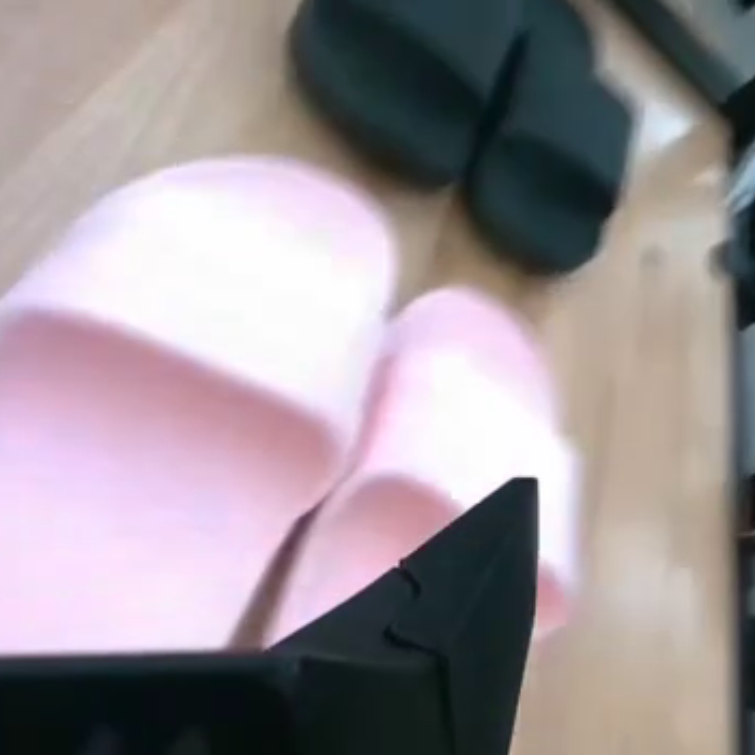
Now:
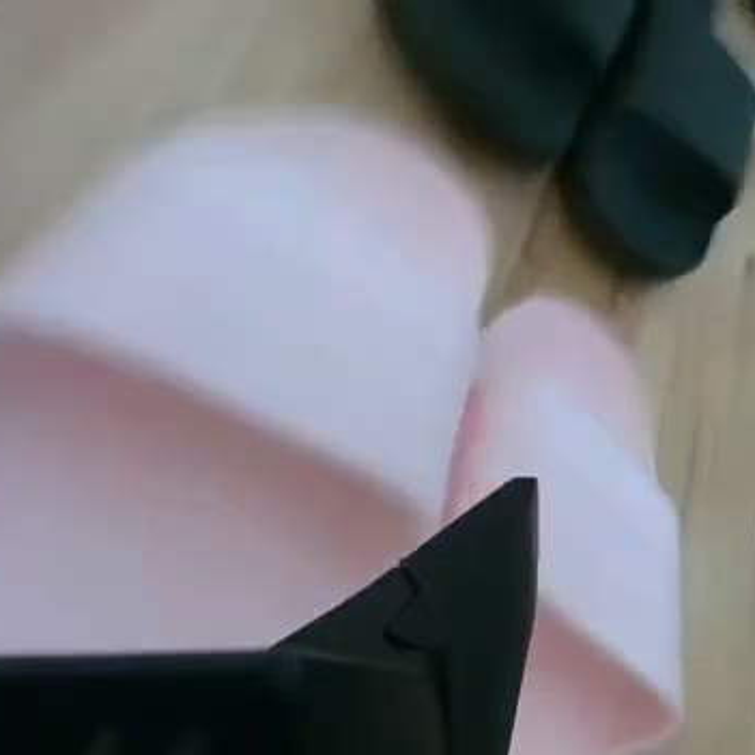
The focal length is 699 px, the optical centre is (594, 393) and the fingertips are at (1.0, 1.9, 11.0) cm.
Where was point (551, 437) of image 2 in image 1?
[460, 398]
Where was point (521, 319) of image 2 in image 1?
[429, 306]
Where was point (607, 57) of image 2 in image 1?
[487, 94]
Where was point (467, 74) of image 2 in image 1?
[368, 117]
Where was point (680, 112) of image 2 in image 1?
[556, 134]
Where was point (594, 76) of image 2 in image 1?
[479, 111]
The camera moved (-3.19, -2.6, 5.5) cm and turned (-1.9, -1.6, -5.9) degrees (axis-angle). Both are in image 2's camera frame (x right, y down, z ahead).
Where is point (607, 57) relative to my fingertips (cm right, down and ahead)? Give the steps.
Same point in image 1: (487, 94)
Lens distortion: small
With the camera's turn undone = (487, 94) rotated by (1.9, 1.6, 5.9) degrees = (538, 59)
Shift in x = 538 - 607 = -69 px
Pixels from centre = 538 - 594 = -56 px
Depth = (focal length * move right - pixels from centre * move ahead) / shift = (699 * (-3.19) - (-56) * 5.5) / (-69) = (-2229.81 - (-308)) / (-69) = -1921.81 / (-69) = 27.9 cm
Right of the camera = (x - centre x) * depth / focal length = (607 - 594) * 27.9 / 699 = 0.5 cm
Down from the camera = (y - centre y) * depth / focal length = (57 - 393) * 27.9 / 699 = -13.4 cm
From the fingertips = (right, down, depth) - fingertips = (0.5, -13.4, 27.9) - (1.0, 1.9, 11.0) = (-0.5, -15.3, 16.9) cm
Would the fingertips close on that exact spot? no
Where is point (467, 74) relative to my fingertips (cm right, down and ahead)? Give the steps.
Same point in image 1: (368, 117)
Lens distortion: small
With the camera's turn undone = (368, 117) rotated by (1.9, 1.6, 5.9) degrees = (417, 71)
Shift in x = 417 - 467 = -50 px
Pixels from centre = 417 - 594 = -177 px
Depth = (focal length * move right - pixels from centre * move ahead) / shift = (699 * (-3.19) - (-177) * 5.5) / (-50) = (-2229.81 - (-973.5)) / (-50) = -1256.31 / (-50) = 25.1 cm
Right of the camera = (x - centre x) * depth / focal length = (467 - 594) * 25.1 / 699 = -4.6 cm
Down from the camera = (y - centre y) * depth / focal length = (74 - 393) * 25.1 / 699 = -11.5 cm
From the fingertips = (right, down, depth) - fingertips = (-4.6, -11.5, 25.1) - (1.0, 1.9, 11.0) = (-5.6, -13.4, 14.1) cm
Would the fingertips close on that exact spot? no
